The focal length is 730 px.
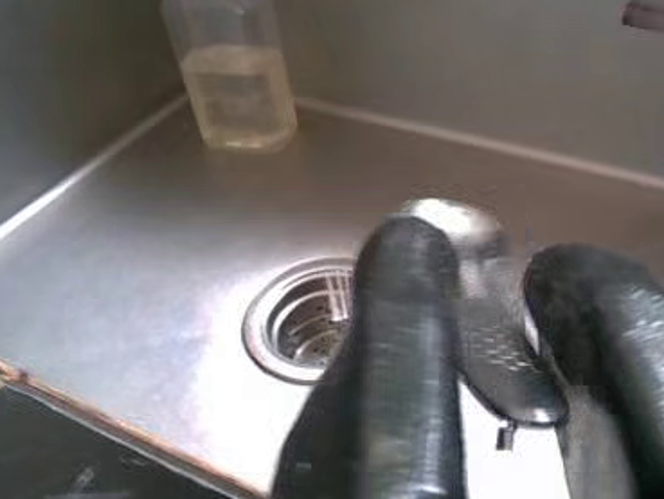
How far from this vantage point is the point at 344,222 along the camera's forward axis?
52.0 cm

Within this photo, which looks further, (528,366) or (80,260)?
(80,260)

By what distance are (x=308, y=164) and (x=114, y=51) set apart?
0.574 ft

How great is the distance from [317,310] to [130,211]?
0.603 ft

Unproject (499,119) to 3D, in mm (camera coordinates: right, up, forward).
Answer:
(125, 97, 531)

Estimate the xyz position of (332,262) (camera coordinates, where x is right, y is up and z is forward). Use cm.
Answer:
(0.1, -0.8, 48.9)

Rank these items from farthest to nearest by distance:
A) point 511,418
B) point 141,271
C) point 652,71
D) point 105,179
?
point 105,179
point 141,271
point 652,71
point 511,418

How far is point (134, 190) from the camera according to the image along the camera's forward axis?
1.909ft

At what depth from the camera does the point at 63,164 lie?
22.79 inches

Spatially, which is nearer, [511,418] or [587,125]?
[511,418]

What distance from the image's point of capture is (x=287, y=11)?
58.3cm

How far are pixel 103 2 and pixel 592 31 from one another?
36.1cm

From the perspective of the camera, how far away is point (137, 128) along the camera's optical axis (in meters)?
0.629

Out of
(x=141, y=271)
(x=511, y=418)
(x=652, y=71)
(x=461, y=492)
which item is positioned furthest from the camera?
(x=141, y=271)

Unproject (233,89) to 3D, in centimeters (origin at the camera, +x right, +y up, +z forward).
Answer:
(-7.4, 12.3, 56.9)

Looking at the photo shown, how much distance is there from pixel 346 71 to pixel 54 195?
0.805 feet

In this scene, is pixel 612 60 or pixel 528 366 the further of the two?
pixel 612 60

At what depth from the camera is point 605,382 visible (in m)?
0.065

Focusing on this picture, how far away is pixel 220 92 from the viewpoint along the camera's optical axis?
57.7 cm

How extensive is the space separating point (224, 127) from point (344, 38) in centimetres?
12.0

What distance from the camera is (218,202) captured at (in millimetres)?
559

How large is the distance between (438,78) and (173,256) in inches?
9.16

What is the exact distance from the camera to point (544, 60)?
0.480m
